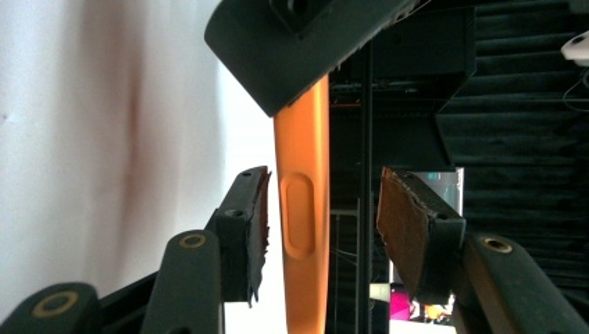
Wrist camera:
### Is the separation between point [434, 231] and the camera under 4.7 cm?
No.

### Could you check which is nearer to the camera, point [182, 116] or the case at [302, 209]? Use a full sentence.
Of point [182, 116] and the case at [302, 209], the one in front from the camera's view is the case at [302, 209].

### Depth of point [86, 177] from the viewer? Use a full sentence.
Seen from the camera, point [86, 177] lies at a depth of 10.8 cm.

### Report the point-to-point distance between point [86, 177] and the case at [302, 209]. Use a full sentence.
Point [86, 177] and the case at [302, 209] are 7.9 cm apart.

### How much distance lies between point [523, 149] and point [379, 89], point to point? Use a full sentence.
Between point [523, 149] and point [379, 89], the distance is 121.0 cm.

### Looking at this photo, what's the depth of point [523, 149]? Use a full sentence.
The distance between the lens and point [523, 149] is 208.5 cm.

